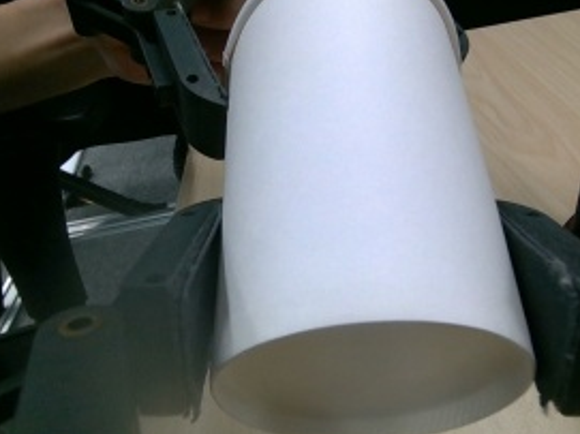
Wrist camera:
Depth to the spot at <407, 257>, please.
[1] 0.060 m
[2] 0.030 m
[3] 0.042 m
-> 1
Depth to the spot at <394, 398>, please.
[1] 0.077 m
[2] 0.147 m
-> 1
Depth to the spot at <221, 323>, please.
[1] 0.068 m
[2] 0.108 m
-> 1
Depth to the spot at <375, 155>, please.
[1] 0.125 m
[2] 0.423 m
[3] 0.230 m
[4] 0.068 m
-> 4
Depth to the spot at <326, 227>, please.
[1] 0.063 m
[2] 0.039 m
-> 1
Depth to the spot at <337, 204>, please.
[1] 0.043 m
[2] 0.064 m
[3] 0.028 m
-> 2
